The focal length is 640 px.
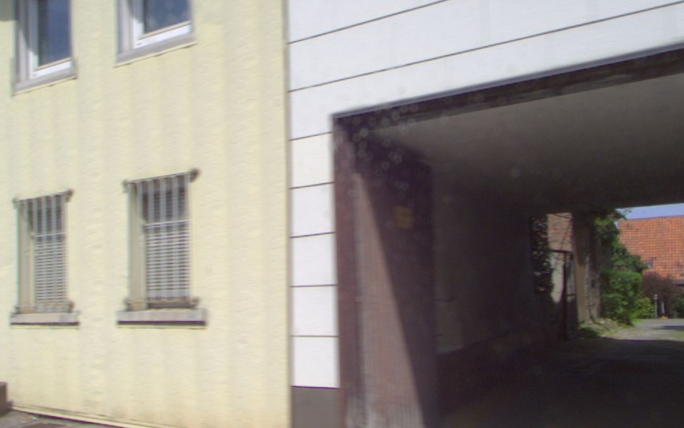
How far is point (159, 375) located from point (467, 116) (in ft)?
10.2

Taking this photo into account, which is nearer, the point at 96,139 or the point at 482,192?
the point at 96,139

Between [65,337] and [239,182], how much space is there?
229 centimetres

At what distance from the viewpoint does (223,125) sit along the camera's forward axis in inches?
203

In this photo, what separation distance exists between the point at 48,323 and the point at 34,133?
1.78m

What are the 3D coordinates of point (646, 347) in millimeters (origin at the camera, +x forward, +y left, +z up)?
(12869, -5781, -2486)

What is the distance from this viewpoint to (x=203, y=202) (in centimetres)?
516

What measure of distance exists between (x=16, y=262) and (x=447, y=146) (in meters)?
4.22

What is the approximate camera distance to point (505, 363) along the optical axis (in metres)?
8.35

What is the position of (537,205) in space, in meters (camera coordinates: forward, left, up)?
(9.85, -2.83, 0.10)

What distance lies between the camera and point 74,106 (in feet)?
19.4

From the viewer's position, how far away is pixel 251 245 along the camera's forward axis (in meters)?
4.94

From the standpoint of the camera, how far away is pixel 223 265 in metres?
5.03

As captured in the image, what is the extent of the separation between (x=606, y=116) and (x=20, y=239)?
5239 millimetres

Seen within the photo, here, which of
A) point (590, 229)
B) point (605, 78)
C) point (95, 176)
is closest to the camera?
point (605, 78)

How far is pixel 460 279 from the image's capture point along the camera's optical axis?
7.16 meters

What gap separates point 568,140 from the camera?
5657mm

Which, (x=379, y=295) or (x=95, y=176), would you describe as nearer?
(x=379, y=295)

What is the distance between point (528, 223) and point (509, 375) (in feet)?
11.0

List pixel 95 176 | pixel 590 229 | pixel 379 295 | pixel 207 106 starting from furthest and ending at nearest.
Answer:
pixel 590 229, pixel 95 176, pixel 207 106, pixel 379 295

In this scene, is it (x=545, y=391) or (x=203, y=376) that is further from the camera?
(x=545, y=391)

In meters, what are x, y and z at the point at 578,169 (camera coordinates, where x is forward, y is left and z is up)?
(7.04, -2.43, 0.43)

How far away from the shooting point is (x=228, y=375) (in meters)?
4.89
